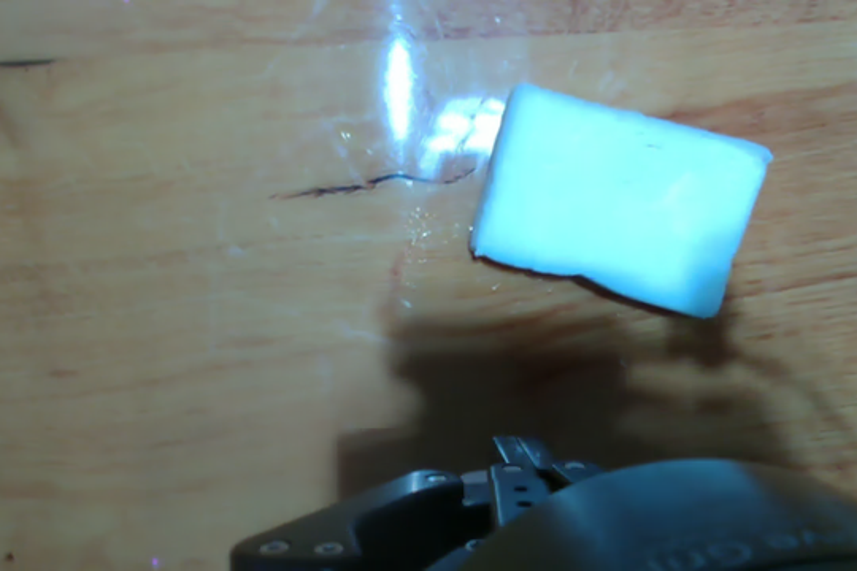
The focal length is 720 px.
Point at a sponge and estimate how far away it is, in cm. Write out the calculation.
Position in the image: (621, 191)
Edges: (491, 166), (742, 234)
Size in pixels = √((742 - 491)² + (234 - 166)²) = 260 px
True size ≈ 9.5 cm
Distance from the camera = focal length · true size / size in pixels = 720 · 9.5 / 260 = 26.3 cm
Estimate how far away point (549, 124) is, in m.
0.261
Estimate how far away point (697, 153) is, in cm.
25.8
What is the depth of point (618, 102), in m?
0.286
